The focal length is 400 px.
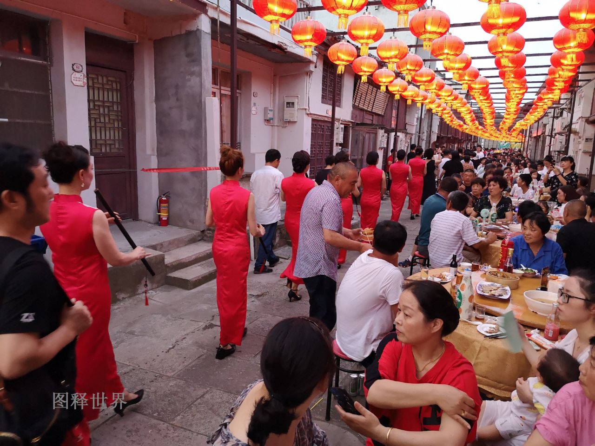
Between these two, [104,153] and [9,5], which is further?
[104,153]

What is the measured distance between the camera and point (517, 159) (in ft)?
66.5

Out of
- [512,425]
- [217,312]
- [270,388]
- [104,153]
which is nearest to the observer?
[270,388]

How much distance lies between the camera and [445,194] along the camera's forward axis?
6043 mm

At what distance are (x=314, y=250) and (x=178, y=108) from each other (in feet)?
14.2

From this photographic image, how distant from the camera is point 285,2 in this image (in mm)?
5574

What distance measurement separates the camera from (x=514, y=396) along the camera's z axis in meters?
2.42

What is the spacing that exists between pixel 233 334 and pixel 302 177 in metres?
2.72

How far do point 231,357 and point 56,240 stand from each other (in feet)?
6.88

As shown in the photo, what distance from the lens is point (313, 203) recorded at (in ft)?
12.9

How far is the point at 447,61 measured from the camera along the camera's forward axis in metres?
8.57

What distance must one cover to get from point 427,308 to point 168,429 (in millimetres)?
2223

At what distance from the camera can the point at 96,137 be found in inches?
253

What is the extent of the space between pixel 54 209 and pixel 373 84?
1528cm

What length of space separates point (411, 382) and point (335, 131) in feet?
39.4

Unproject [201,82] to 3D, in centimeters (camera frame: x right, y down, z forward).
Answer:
(-157, -230, 663)

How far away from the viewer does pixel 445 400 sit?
1.72 meters

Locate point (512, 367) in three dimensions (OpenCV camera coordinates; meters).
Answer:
(1.40, 0.94, 2.63)

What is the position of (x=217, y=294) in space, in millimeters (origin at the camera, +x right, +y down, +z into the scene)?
(-805, 725, 4082)

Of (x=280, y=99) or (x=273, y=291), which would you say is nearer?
(x=273, y=291)

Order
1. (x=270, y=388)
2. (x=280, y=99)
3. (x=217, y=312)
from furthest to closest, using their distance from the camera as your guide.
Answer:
(x=280, y=99) → (x=217, y=312) → (x=270, y=388)

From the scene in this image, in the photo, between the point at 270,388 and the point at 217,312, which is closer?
the point at 270,388

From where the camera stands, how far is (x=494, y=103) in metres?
27.3
